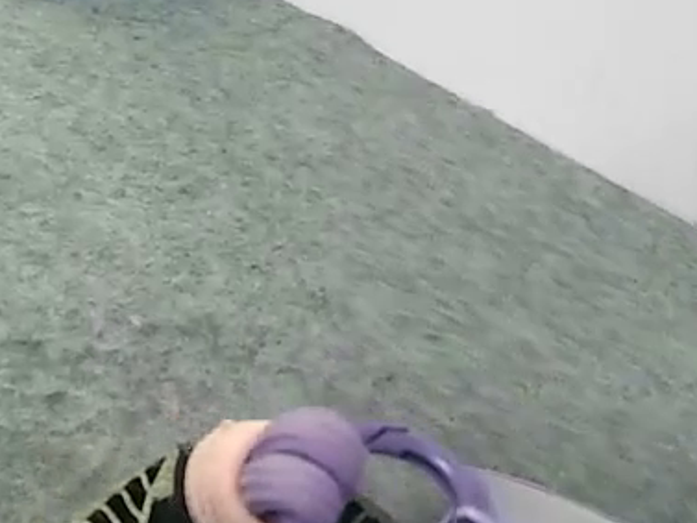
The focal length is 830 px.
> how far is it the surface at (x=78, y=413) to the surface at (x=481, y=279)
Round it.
20 cm
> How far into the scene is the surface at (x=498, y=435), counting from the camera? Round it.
32 cm
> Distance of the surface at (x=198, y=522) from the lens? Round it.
11 cm
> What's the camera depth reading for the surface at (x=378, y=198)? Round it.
42 cm
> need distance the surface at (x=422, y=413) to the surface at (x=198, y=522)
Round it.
21 cm
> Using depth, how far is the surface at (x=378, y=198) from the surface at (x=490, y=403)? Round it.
13 cm
